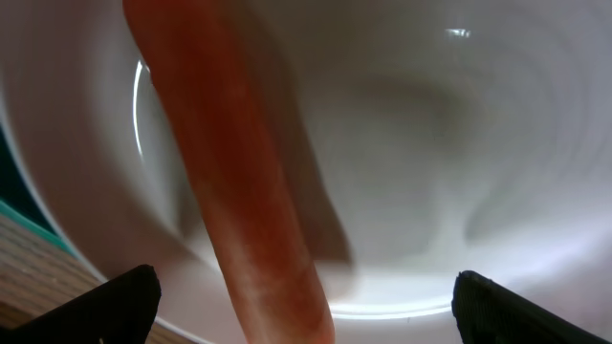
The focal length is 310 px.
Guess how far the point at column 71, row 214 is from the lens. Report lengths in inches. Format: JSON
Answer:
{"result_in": 3.1}
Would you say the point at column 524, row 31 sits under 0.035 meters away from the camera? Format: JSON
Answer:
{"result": false}
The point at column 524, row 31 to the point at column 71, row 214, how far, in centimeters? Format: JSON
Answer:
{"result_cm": 12.0}
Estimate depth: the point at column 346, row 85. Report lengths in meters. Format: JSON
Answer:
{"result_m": 0.080}
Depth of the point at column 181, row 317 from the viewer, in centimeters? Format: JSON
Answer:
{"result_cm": 10.1}
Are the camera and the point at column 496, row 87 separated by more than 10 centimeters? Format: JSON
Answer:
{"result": false}
